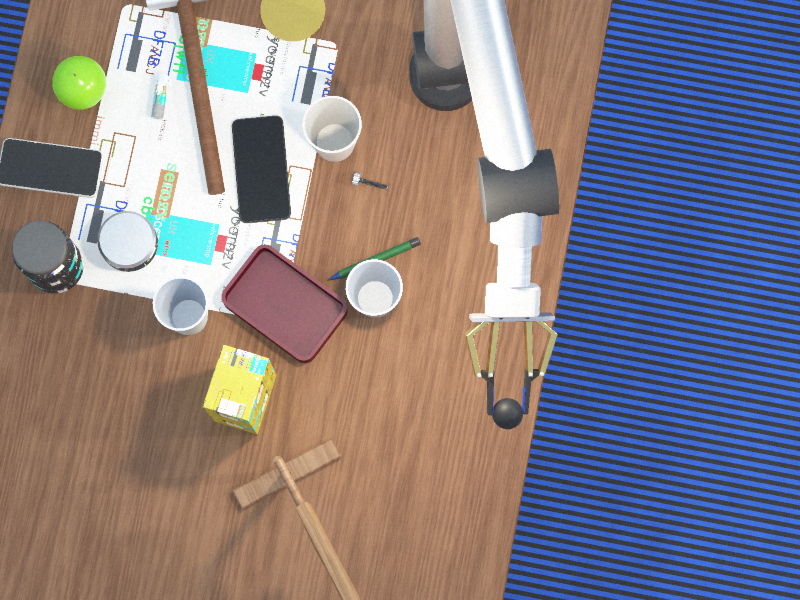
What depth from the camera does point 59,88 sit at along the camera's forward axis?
2873 millimetres

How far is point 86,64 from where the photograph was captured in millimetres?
2874

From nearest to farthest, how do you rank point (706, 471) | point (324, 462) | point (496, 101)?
point (496, 101)
point (324, 462)
point (706, 471)

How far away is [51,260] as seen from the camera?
274.6cm

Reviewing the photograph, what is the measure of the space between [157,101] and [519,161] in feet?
2.39

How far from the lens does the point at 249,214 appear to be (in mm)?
2892

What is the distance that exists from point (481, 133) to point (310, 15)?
0.63 meters

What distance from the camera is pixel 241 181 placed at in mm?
2901

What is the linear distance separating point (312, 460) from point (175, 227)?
1.311ft

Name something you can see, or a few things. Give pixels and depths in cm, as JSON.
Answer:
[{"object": "phone", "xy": [261, 169], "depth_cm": 290.4}, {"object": "marker", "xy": [380, 257], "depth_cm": 287.6}]

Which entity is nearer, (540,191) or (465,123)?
(540,191)

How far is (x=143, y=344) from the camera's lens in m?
2.87

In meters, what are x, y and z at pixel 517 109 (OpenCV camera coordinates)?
(0.142, -0.230, 2.387)

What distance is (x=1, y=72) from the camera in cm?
381.6

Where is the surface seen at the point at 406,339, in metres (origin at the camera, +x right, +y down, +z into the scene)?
(0.009, 0.057, 2.867)

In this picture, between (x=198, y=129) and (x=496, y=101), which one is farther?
(x=198, y=129)

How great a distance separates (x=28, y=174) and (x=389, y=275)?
0.56 meters

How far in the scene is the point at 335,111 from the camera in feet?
9.43
